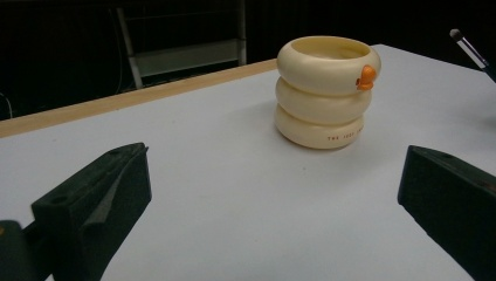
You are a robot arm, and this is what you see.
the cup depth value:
226 mm
